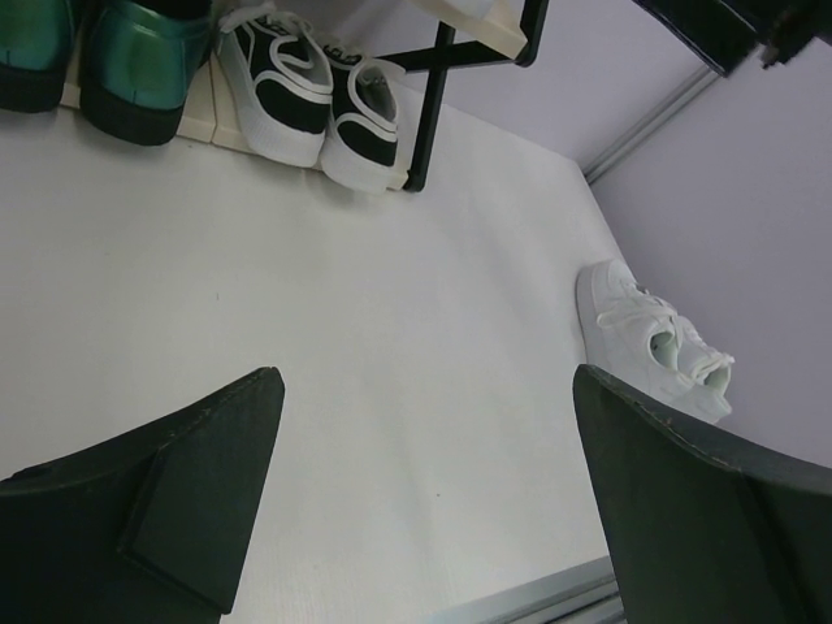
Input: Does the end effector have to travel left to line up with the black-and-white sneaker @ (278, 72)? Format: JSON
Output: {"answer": true}
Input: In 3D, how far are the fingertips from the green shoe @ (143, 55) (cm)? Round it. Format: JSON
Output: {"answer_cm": 37}
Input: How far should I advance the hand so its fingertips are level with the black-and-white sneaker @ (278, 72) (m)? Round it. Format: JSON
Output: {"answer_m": 0.37}
